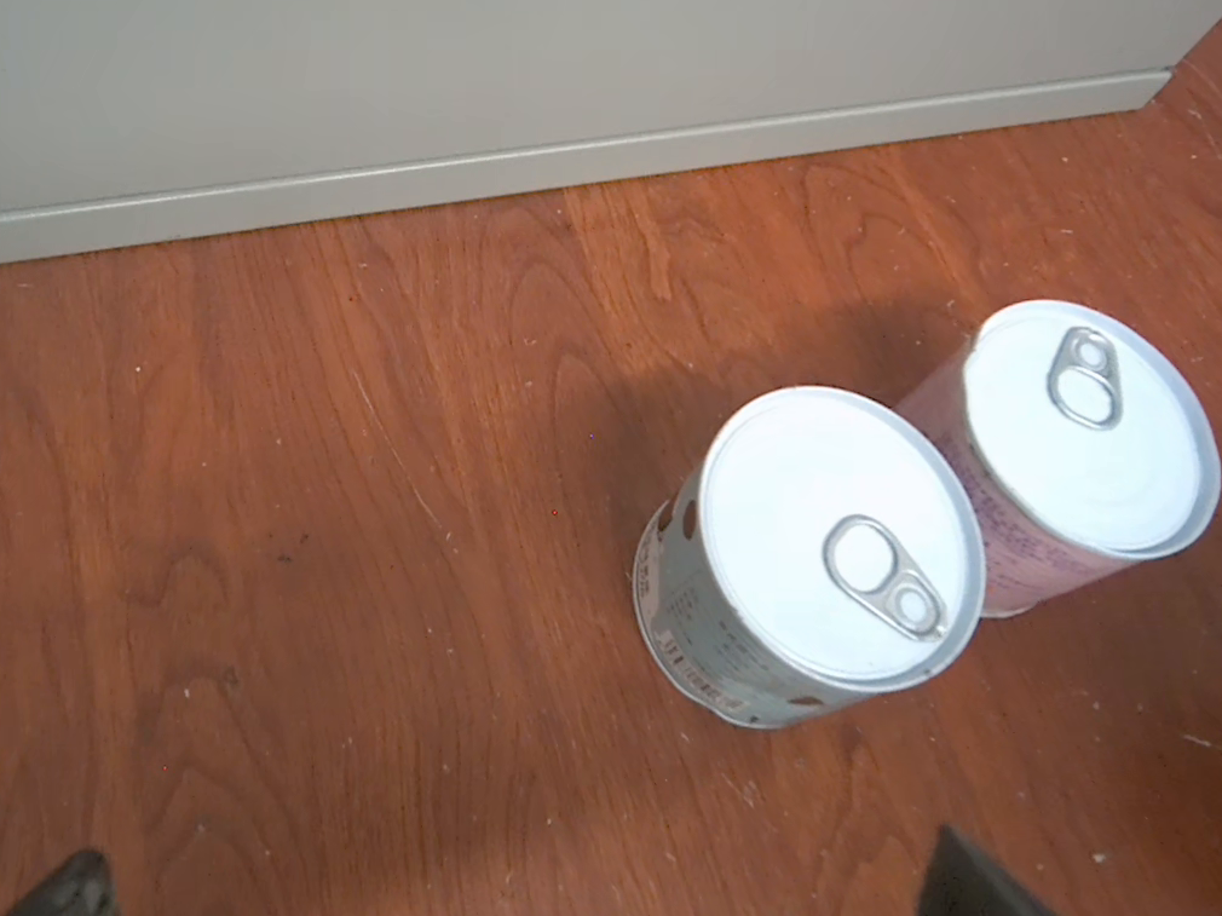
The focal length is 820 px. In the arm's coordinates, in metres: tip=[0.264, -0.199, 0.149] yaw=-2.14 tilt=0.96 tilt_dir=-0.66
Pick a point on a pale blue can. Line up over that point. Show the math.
Pale blue can: pixel (813, 556)
Where the gripper would land: (442, 889)
Offset right in the picture ≈ 0.086 m
Offset up in the picture ≈ 0.068 m
Picture right, in the arm's axes = (cos(yaw), sin(yaw)) = (cos(-2.14), sin(-2.14)) = (-0.539, -0.842)
Picture up, in the arm's axes = (-sin(yaw), cos(yaw)) = (0.842, -0.539)
Move = offset right × picture right + offset up × picture up = 0.086 × (-0.539, -0.842) + 0.068 × (0.842, -0.539) = (0.011, -0.109) m
Target = tip + move = (0.264, -0.199) + (0.011, -0.109) = (0.275, -0.308) m
Distance to move = √(0.011² + (-0.109)²) = 0.110 m
Already lined up (within 0.02 m)? 0.110 ≥ 0.02, so no
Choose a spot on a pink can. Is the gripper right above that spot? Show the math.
Pink can: pixel (1079, 447)
Where the gripper would land: (442, 889)
Offset right in the picture ≈ 0.169 m
Offset up in the picture ≈ 0.100 m
Picture right, in the arm's axes = (cos(yaw), sin(yaw)) = (cos(-2.14), sin(-2.14)) = (-0.539, -0.842)
Picture up, in the arm's axes = (-sin(yaw), cos(yaw)) = (0.842, -0.539)
Move = offset right × picture right + offset up × picture up = 0.169 × (-0.539, -0.842) + 0.100 × (0.842, -0.539) = (-0.007, -0.196) m
Target = tip + move = (0.264, -0.199) + (-0.007, -0.196) = (0.257, -0.395) m
Distance to move = √((-0.007)² + (-0.196)²) = 0.196 m
Lined up (within 0.02 m)? 0.196 ≥ 0.02, so no
